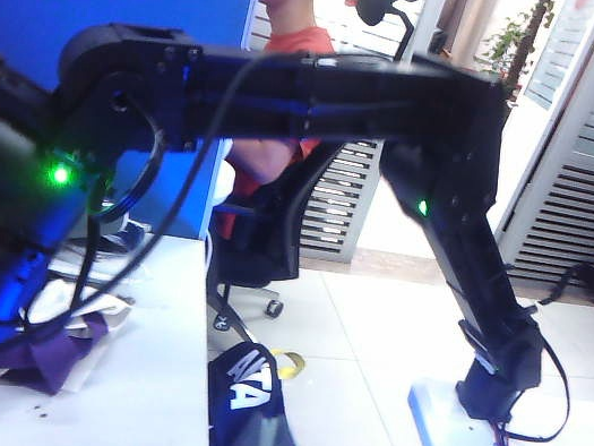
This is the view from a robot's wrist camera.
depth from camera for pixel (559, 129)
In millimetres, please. 2592 millimetres
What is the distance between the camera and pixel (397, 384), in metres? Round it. 1.84 metres
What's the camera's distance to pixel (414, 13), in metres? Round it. 2.05 metres
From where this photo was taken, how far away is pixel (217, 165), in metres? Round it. 0.78 metres
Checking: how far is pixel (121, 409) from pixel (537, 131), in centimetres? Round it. 270 centimetres
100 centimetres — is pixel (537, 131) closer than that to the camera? no
